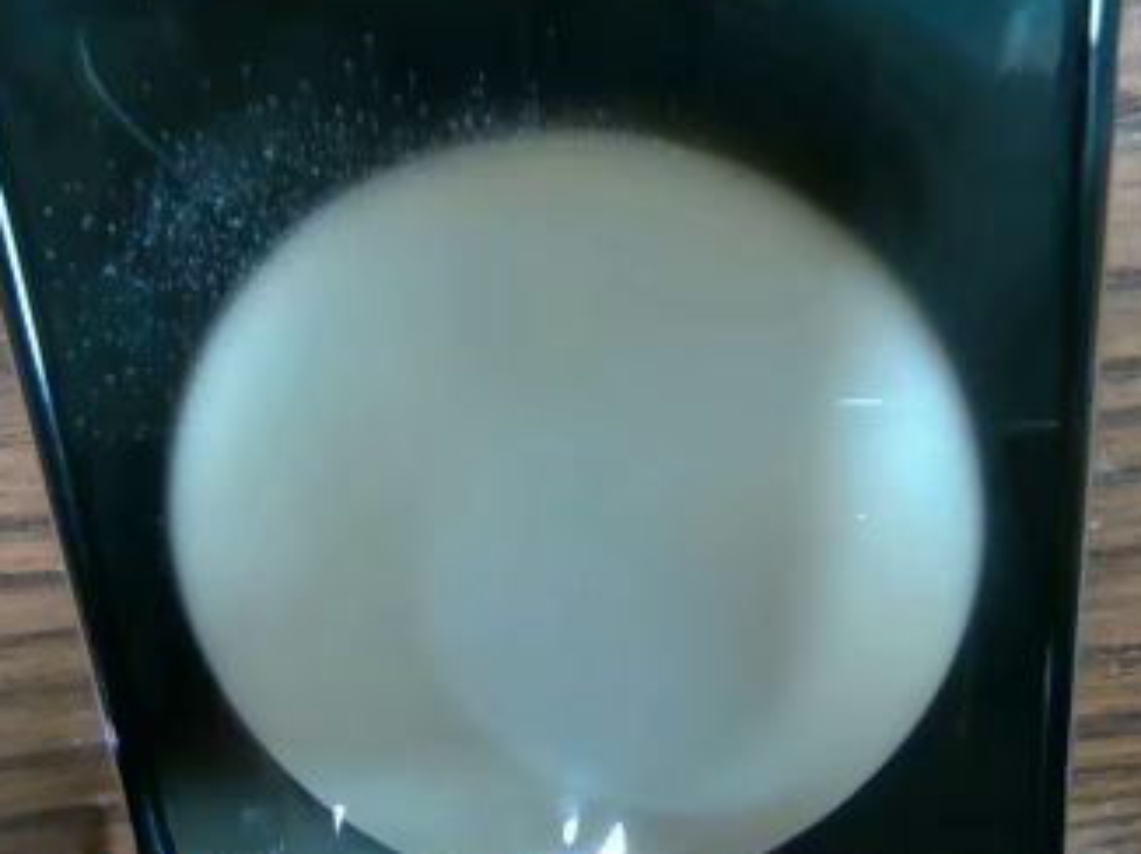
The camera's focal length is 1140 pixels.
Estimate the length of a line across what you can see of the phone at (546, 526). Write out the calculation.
Real size ≈ 7.5 cm
Endpoints: (61, 526), (1083, 526)
Size in the image = 1083 - 61 = 1022 px
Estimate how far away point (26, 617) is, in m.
0.09
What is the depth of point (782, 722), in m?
0.09
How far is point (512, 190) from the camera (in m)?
0.07
